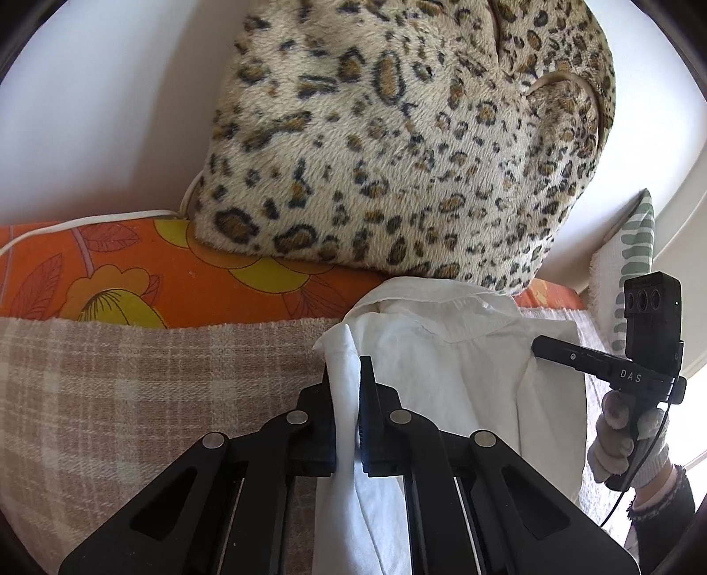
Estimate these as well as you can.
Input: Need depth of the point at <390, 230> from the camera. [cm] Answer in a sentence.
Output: The point at <390, 230> has a depth from the camera of 17.4 cm.
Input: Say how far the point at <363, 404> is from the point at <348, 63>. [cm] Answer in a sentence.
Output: The point at <348, 63> lies at a distance from the point at <363, 404> of about 15.8 cm.
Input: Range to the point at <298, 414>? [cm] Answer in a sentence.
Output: The estimated depth of the point at <298, 414> from the camera is 7.8 cm.
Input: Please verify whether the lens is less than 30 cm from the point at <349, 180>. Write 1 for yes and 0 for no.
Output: 1
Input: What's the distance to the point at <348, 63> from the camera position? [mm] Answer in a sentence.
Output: The camera is separated from the point at <348, 63> by 105 mm.
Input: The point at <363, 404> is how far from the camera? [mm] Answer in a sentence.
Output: In this image, the depth of the point at <363, 404> is roughly 85 mm.
